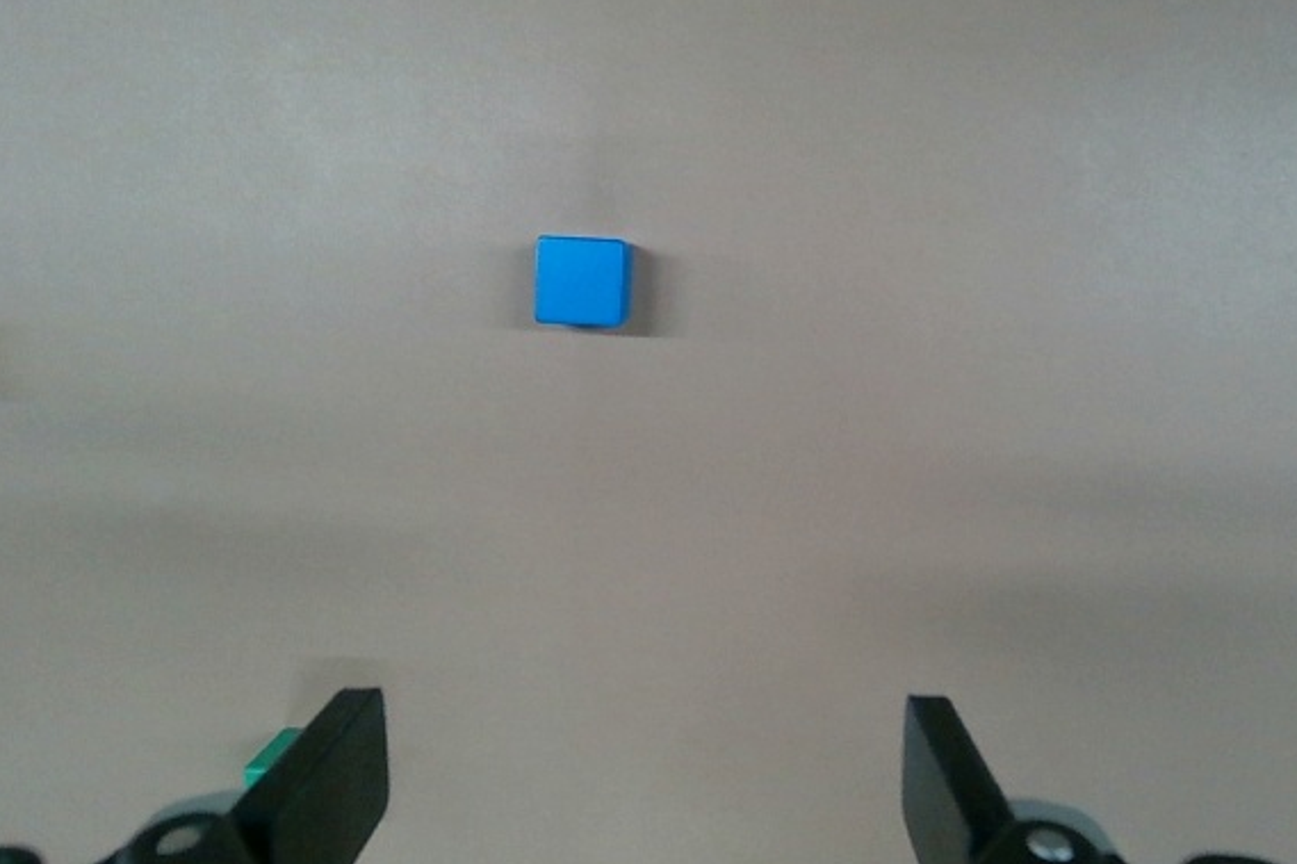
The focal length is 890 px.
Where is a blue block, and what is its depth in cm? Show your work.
Pixel: (582, 272)
Edges: (536, 281), (630, 281)
Apparent size = 630 - 536 = 94 px
Physical size ~ 5.2 cm
Distance from the camera = focal length * physical size / apparent size = 890 * 5.2 / 94 = 49.2 cm
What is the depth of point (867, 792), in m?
0.58
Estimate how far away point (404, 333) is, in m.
0.56
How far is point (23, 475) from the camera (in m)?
0.58
